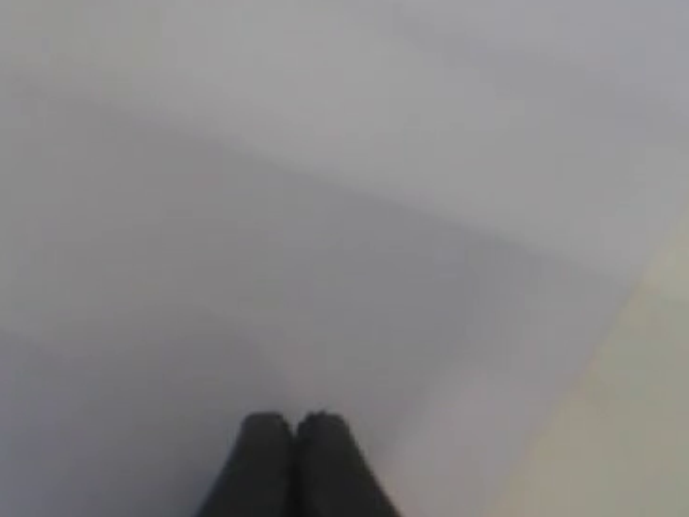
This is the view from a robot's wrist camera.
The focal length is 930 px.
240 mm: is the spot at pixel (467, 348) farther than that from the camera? Nope
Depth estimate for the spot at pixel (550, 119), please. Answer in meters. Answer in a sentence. Measured from the camera, the spot at pixel (550, 119) is 0.150 m away.
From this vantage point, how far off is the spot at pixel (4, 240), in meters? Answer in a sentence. The camera is separated from the spot at pixel (4, 240) by 0.129 m.
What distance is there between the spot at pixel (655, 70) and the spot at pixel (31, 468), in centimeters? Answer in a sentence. The 3D distance between the spot at pixel (655, 70) and the spot at pixel (31, 468) comes to 11.4 cm.
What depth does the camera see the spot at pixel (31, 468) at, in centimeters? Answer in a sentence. Along the camera's viewing axis, the spot at pixel (31, 468) is 12.5 cm out.
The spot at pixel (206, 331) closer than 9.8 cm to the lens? Nope
